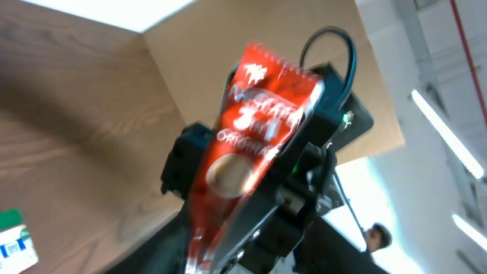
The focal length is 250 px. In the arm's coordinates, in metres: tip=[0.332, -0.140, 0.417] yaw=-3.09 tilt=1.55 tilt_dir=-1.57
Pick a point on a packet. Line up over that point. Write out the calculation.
Packet: pixel (272, 92)
Where the gripper would land: (213, 235)
Error right in the picture: about -0.032 m, ignoring height (the point only appears right of the landing spot because of the viewpoint)
Error up in the picture: about 0.031 m
Picture right, in the arm's axes = (cos(yaw), sin(yaw)) = (cos(-3.09), sin(-3.09)) = (-0.999, -0.052)
Picture up, in the arm's axes = (-sin(yaw), cos(yaw)) = (0.052, -0.999)
Move = error right * picture right + error up * picture up = -0.032 * (-0.999, -0.052) + 0.031 * (0.052, -0.999) = (0.034, -0.029) m
New position = tip + move = (0.332, -0.140) + (0.034, -0.029) = (0.366, -0.169) m
Distance to move = sqrt(0.034^2 + (-0.029)^2) = 0.045 m
Lined up before moving (within 0.02 m)? 0.045 >= 0.02, so no
